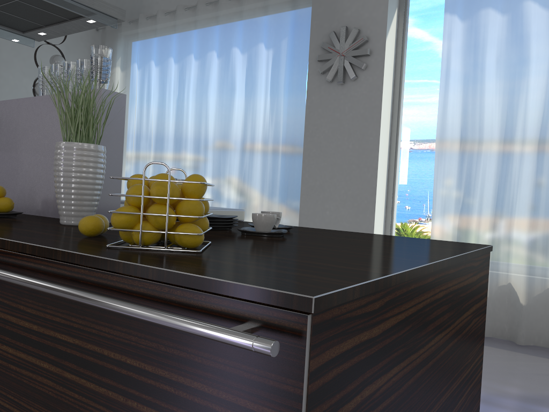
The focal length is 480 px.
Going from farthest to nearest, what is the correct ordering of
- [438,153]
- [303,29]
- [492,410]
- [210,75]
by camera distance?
[210,75], [303,29], [438,153], [492,410]

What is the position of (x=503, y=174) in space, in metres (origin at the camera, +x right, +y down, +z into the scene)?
(1.72, -0.24, 3.57)

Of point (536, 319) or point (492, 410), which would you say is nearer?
point (492, 410)

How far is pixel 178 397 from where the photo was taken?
2.31ft

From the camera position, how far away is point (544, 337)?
135 inches

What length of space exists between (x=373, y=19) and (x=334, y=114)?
2.85 feet

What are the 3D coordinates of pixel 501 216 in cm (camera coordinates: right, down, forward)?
(171, 8, 359)

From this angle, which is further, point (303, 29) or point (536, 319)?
point (303, 29)

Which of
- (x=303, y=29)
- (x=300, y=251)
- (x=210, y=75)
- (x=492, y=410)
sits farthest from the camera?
(x=210, y=75)

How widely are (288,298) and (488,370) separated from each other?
2784mm

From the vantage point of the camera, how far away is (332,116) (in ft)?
14.1

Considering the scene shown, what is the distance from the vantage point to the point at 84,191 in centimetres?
141

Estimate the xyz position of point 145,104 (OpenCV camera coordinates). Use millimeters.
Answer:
(-1573, -1240, 5801)

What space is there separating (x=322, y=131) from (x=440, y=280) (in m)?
3.37

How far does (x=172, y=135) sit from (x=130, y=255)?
189 inches

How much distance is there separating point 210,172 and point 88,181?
3.76 meters

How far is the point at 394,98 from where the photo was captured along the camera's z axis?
424cm

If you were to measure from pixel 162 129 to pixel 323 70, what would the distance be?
7.36ft

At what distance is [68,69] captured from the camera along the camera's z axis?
1.71 meters

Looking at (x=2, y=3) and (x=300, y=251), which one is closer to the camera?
(x=300, y=251)

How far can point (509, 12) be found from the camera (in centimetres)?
355

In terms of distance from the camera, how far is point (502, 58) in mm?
3574

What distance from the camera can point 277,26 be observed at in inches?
186
